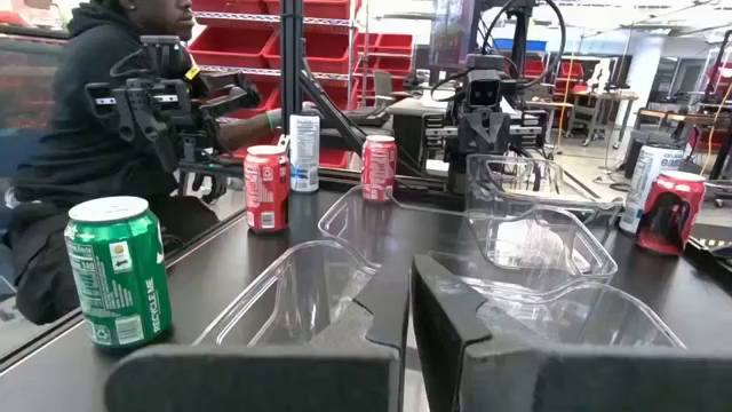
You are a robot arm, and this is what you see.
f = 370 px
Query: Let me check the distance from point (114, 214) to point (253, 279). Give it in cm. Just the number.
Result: 17.8
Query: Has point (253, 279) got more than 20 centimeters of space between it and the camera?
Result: Yes.
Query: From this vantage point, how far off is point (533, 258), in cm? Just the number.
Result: 52.6
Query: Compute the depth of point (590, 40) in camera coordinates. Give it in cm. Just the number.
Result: 401.9
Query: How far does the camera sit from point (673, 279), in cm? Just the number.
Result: 48.7
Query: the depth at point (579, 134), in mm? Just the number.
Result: 4353
